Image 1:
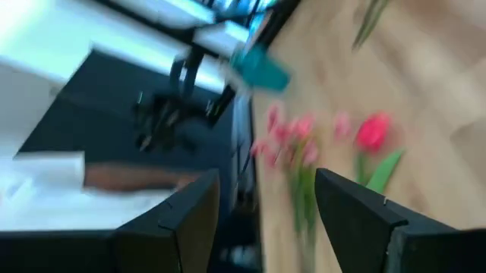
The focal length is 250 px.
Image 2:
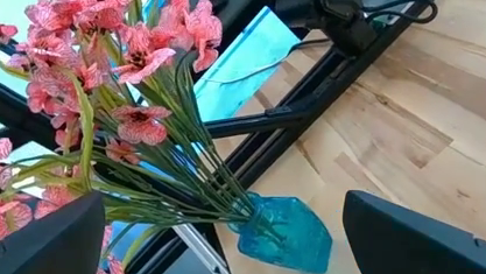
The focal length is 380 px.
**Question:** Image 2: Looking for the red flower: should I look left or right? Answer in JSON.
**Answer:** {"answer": "left"}

